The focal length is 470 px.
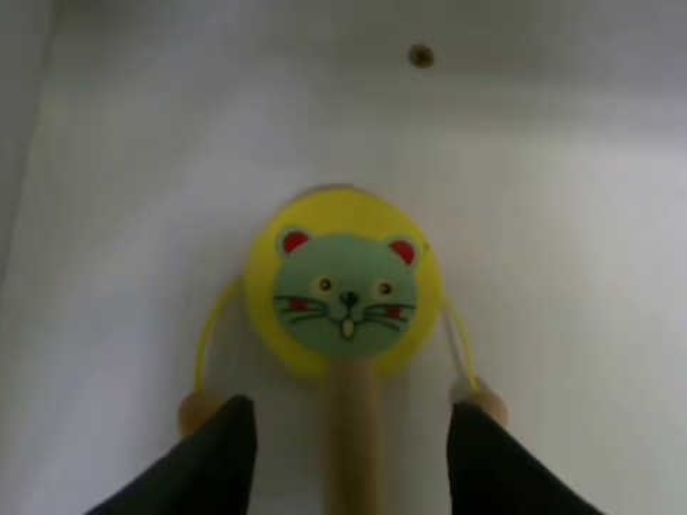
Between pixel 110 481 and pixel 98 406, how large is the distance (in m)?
0.018

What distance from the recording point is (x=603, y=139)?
5.90 inches

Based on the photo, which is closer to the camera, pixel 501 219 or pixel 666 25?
pixel 501 219

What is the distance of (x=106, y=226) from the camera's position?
124 mm

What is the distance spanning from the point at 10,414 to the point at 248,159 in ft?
0.282

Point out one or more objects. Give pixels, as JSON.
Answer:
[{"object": "yellow rattle drum", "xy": [345, 292]}]

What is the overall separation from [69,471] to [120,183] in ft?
0.238

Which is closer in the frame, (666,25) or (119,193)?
(119,193)

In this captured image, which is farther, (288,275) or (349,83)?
(349,83)

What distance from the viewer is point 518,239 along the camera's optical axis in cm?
14.0

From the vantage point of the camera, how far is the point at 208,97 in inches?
5.31

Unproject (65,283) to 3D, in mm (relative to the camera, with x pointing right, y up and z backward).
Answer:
(-71, -7, -120)

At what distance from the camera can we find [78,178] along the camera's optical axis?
0.125 meters

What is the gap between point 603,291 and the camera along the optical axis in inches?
5.52

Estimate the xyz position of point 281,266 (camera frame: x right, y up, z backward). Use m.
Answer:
(-0.016, -0.002, -0.120)

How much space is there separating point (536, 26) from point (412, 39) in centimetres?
4.3

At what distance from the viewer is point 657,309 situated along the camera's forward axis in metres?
0.141

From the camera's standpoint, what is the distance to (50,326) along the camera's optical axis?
0.382 feet
